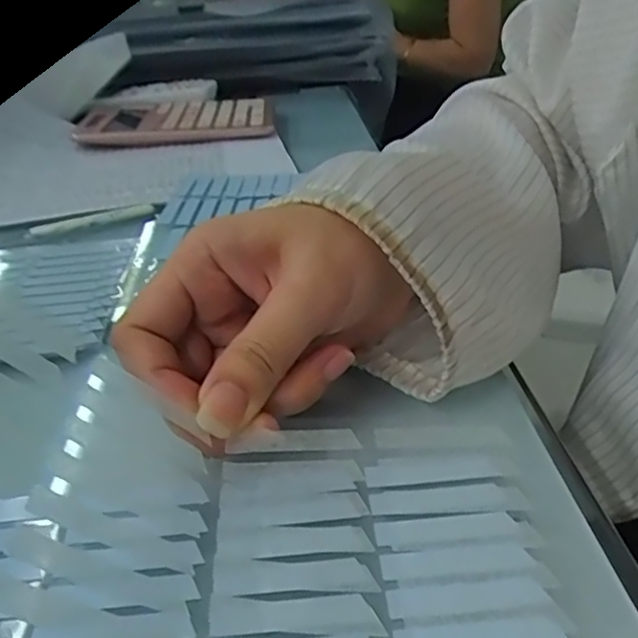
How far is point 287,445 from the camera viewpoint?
0.201 m

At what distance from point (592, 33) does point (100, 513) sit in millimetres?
288

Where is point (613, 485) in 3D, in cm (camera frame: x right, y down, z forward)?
(12.3, 6.9, 27.0)

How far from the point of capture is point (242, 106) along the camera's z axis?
23.96 inches

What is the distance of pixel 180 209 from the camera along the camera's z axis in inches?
16.66

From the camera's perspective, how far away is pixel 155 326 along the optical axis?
219 millimetres

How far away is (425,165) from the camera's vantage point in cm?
24.6

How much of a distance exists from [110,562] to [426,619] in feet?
0.303

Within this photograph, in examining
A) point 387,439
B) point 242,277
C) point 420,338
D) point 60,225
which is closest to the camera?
point 387,439

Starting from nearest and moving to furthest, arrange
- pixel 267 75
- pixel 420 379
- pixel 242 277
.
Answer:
1. pixel 242 277
2. pixel 420 379
3. pixel 267 75

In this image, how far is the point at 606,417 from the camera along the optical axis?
27.3cm

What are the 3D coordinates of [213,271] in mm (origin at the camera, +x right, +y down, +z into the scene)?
(-36, -16, 221)

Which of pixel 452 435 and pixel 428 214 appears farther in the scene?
pixel 428 214

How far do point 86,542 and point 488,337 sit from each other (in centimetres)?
15.3

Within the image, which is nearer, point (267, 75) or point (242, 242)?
point (242, 242)

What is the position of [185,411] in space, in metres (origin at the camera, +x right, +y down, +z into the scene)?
(-0.041, 0.028, 0.199)

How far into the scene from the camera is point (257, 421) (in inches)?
8.16

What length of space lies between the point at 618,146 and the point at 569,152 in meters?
0.057

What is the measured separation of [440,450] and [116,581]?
103 mm

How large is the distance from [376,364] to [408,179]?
74 mm

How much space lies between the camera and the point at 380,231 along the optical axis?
8.69 inches

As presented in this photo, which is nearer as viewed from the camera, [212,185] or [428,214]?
[428,214]

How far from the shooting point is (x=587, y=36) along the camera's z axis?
0.985 ft
